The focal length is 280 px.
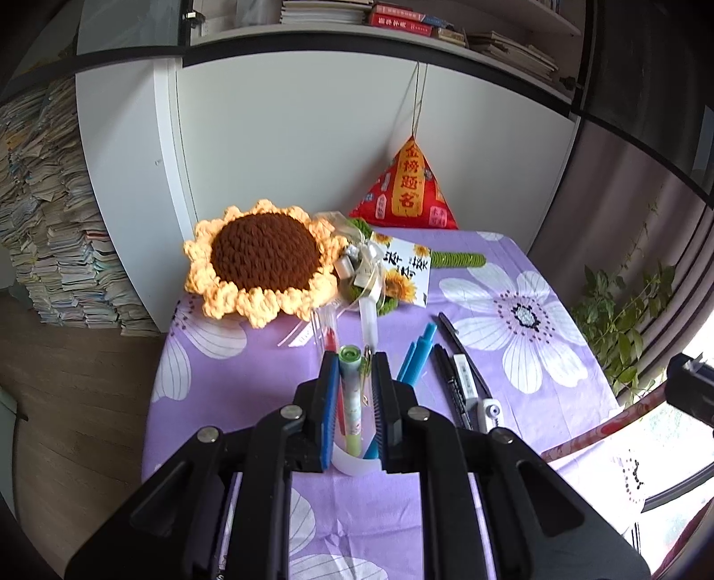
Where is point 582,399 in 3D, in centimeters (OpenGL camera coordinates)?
(29.7, -14.3, -25.0)

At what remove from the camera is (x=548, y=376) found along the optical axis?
277 millimetres

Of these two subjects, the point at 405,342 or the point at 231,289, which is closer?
the point at 231,289

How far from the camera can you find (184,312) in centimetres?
29.3

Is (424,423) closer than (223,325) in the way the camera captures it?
Yes

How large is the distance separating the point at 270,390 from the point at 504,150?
0.74 metres

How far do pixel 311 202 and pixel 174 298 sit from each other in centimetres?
48.3

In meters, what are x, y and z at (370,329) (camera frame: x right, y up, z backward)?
(0.006, -0.019, -0.141)

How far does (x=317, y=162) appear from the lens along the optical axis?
54.9 cm

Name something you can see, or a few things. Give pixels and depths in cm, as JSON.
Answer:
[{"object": "red pyramid pouch", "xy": [408, 190], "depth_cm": 49.8}, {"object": "green-capped pen", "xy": [349, 388], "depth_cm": 12.1}, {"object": "card", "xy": [408, 272], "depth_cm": 34.8}, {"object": "white pen", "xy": [467, 379], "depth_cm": 26.1}, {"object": "crocheted sunflower", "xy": [263, 259], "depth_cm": 27.9}]

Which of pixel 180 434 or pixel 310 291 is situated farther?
pixel 310 291

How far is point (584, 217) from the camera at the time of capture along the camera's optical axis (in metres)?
0.63

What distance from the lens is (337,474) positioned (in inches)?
7.63

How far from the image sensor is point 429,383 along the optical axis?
0.877 ft

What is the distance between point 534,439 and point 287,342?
289 millimetres

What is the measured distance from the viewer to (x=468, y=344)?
1.012ft

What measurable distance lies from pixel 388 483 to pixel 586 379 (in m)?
0.31

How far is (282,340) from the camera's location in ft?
0.94
